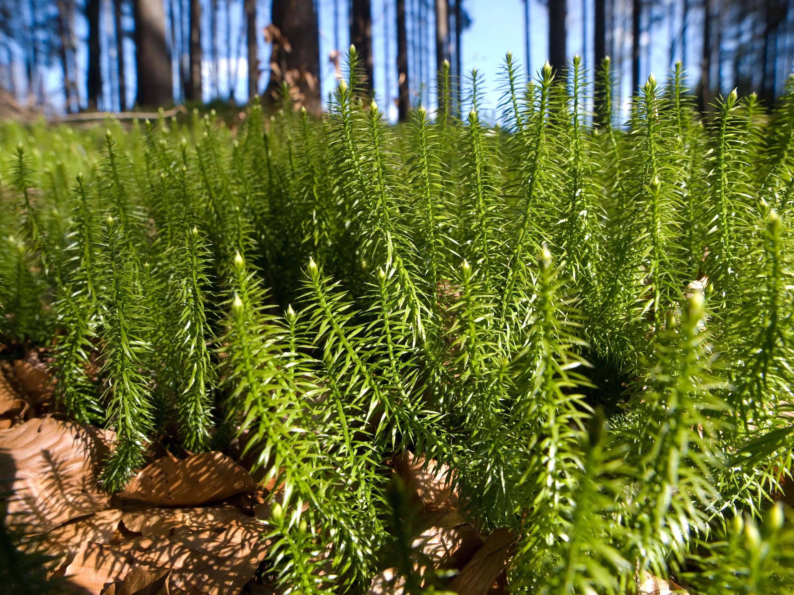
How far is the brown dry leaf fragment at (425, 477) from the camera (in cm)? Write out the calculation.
Edges: (408, 450), (453, 508)
True span ≈ 2.3 cm
Span in pixels = √((453 − 408)² + (508 − 450)²) = 73 px
Focal length ≈ 580 px
Distance = focal length × true span / span in pixels = 580 × 2.3 / 73 = 18.3 cm
